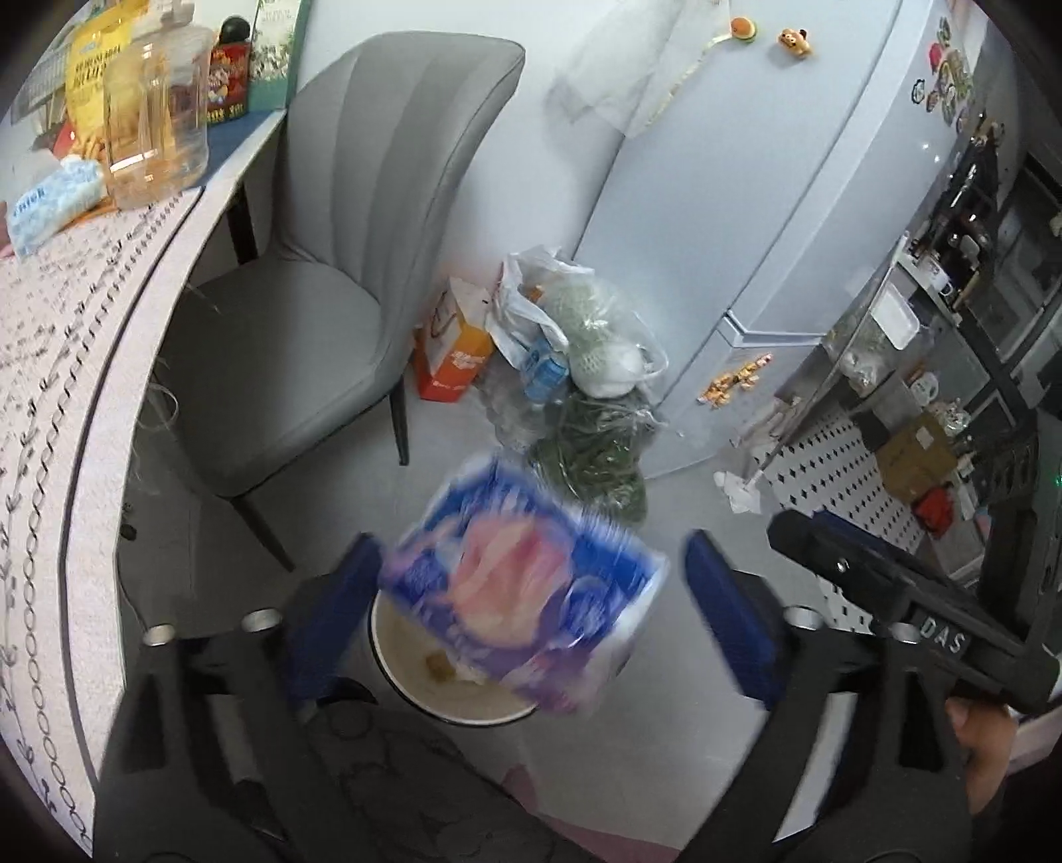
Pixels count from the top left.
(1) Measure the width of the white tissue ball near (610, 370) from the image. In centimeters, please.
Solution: 14.7cm
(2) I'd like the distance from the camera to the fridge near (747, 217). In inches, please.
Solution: 22.6in
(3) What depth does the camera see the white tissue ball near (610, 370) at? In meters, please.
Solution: 0.778m
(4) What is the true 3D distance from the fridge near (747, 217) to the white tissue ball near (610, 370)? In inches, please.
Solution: 15.6in
